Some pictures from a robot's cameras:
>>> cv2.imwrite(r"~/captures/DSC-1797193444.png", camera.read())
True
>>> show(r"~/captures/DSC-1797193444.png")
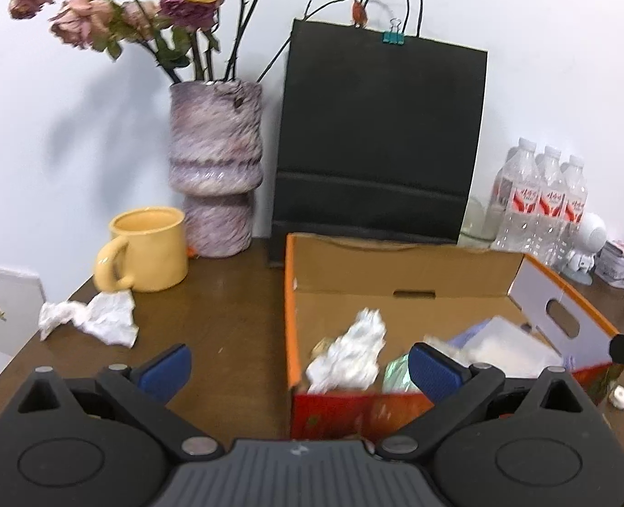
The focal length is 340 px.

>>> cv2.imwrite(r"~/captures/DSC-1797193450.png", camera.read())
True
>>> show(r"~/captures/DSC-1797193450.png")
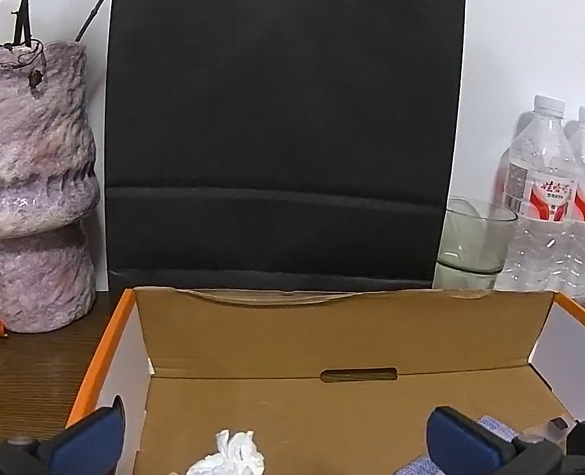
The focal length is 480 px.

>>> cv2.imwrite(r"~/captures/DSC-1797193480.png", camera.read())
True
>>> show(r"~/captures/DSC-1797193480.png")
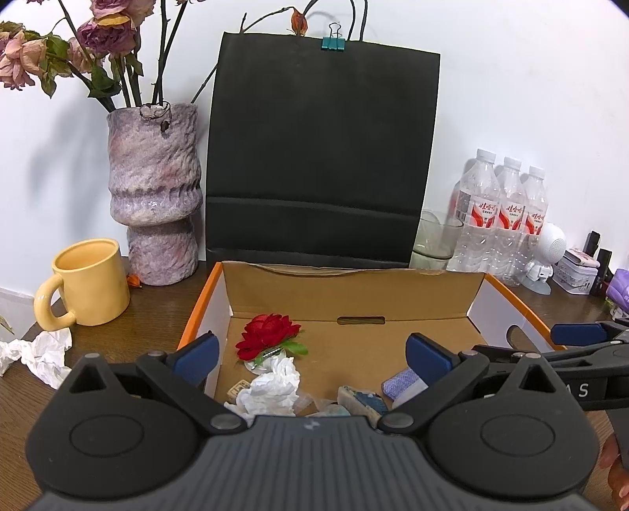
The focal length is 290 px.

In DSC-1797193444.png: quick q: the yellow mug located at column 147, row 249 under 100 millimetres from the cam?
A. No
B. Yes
A
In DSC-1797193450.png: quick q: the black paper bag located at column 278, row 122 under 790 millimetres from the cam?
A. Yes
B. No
A
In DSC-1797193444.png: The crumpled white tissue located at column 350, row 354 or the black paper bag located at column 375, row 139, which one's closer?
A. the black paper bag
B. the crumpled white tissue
B
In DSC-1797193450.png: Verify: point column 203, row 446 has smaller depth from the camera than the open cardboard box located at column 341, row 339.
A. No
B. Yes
B
